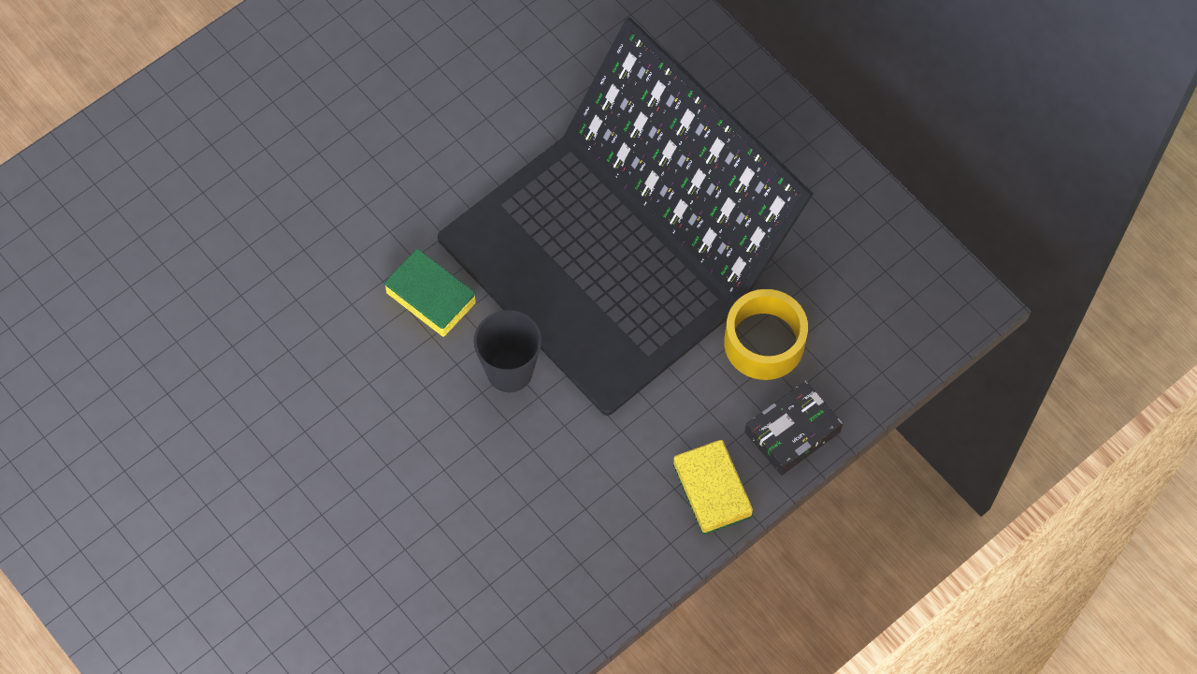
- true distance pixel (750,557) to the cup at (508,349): 3.2 ft
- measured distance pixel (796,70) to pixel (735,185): 1.7 ft
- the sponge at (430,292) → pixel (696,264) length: 1.0 ft
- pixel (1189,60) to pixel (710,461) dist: 2.3 ft
